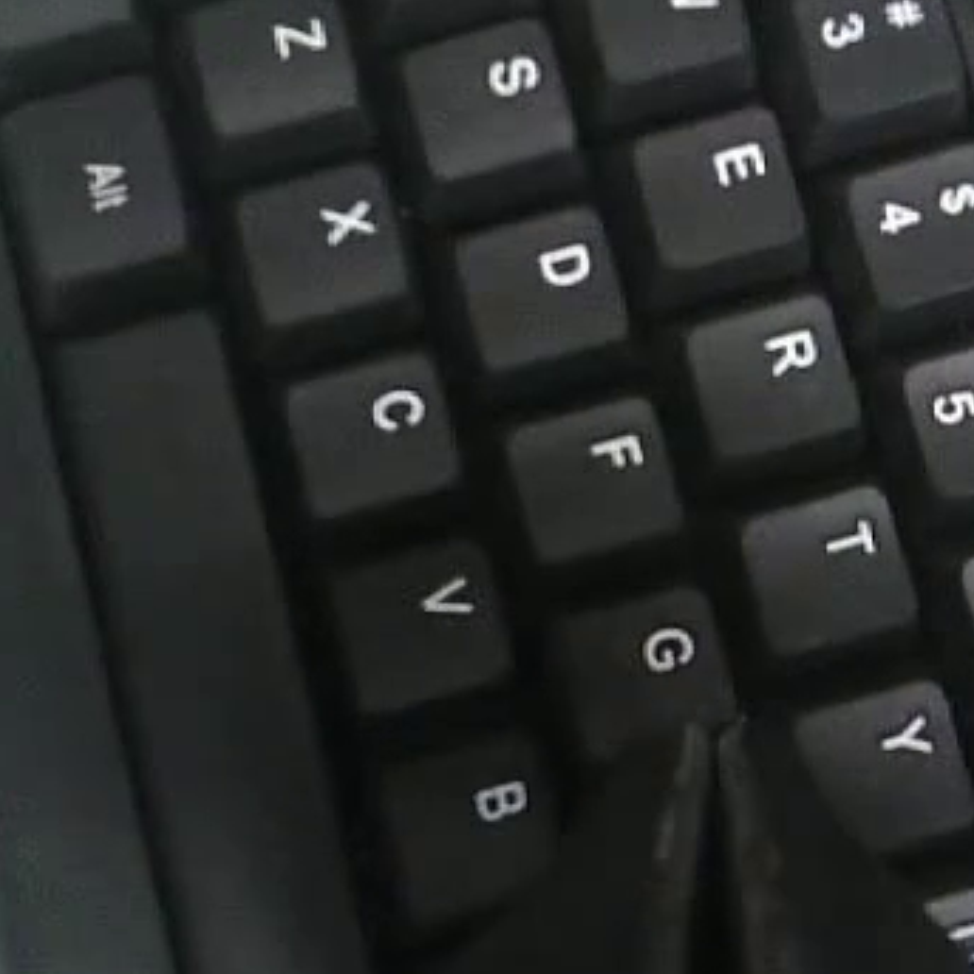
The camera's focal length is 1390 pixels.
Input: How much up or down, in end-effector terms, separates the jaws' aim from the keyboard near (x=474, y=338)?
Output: Up 42 mm.
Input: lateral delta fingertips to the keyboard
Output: Left 22 mm.
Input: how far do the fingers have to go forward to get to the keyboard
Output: Roughly 29 mm.
